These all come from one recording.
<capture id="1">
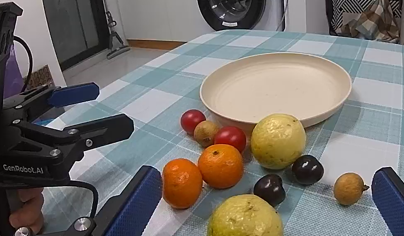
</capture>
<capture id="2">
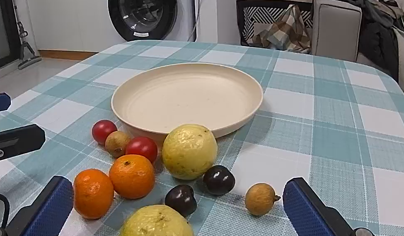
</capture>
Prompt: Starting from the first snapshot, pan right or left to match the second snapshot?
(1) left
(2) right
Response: 2

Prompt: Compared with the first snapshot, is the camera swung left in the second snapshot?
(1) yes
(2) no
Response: 2

